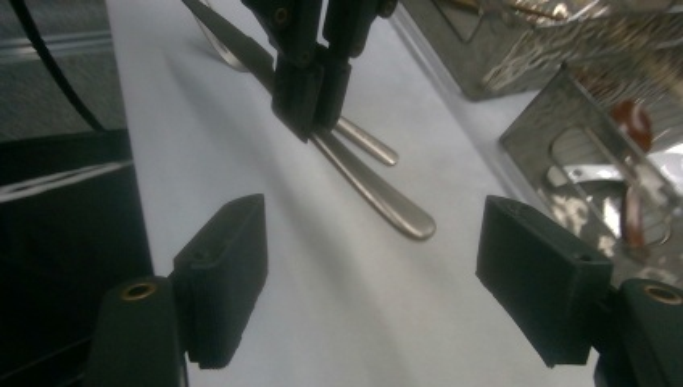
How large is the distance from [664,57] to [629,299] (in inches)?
12.93

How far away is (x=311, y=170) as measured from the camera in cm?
23.8

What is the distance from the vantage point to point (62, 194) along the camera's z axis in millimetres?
253

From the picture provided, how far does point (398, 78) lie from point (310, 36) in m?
0.179

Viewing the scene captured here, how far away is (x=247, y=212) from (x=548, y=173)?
0.773 feet

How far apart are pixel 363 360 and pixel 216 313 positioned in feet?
0.459

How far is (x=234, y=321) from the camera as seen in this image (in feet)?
0.239

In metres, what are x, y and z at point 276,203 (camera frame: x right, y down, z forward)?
(-0.041, 0.006, 0.221)

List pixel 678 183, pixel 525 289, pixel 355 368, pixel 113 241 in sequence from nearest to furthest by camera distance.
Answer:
pixel 525 289 → pixel 355 368 → pixel 113 241 → pixel 678 183

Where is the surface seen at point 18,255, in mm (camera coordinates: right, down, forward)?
(-198, 38, 214)

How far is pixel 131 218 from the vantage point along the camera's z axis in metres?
0.252

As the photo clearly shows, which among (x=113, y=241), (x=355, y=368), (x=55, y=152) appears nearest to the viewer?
(x=355, y=368)

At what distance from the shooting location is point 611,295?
0.067 m

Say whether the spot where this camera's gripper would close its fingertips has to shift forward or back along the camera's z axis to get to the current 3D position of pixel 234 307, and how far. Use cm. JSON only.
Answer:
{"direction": "back", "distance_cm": 4.0}

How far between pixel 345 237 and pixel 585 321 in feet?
0.514

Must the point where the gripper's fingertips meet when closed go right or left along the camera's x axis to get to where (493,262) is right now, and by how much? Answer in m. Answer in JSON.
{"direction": "right", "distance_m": 0.032}

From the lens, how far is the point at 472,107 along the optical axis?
0.982 feet

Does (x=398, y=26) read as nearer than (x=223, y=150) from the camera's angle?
No

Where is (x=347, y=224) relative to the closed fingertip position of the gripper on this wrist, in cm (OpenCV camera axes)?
(-0.5, 1.3, 11.1)

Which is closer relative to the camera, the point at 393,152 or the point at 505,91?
the point at 393,152

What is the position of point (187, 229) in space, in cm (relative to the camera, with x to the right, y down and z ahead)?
(-8.9, 2.1, 20.3)

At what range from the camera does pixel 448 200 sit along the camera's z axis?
0.247 m

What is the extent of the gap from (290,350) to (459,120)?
218mm

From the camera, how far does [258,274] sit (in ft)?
0.294

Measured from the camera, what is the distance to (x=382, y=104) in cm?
28.1

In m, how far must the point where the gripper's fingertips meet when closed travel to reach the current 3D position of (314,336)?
0.105

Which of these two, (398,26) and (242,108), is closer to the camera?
(242,108)
